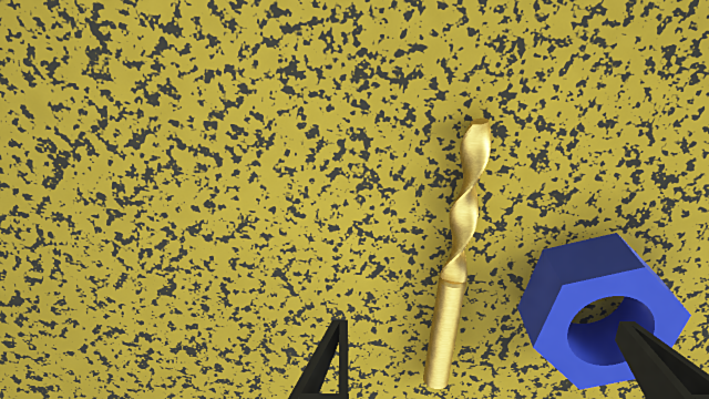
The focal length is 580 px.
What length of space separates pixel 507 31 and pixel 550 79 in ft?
0.06

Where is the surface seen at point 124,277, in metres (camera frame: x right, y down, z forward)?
(-0.074, 0.025, 0.188)

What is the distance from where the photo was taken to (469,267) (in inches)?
7.21

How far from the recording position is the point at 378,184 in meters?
0.17

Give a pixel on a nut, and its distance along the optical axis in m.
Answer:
[582,284], 0.161 m

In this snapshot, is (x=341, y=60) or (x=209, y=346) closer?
(x=341, y=60)

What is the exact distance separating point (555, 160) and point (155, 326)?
0.14 metres

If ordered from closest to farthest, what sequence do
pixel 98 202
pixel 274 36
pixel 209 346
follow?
pixel 274 36 → pixel 98 202 → pixel 209 346

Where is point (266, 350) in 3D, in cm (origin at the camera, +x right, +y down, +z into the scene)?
(-3.0, 5.1, 19.9)

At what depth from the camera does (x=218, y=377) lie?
204 mm

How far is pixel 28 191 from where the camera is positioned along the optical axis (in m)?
0.18

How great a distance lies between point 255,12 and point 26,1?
60 mm

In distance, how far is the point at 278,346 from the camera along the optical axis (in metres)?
0.20

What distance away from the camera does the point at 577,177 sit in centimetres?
17.0

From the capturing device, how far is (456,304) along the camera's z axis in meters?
0.18

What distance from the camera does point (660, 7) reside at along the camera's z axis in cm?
15.0

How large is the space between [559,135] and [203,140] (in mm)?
102

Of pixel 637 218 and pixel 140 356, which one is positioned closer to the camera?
pixel 637 218
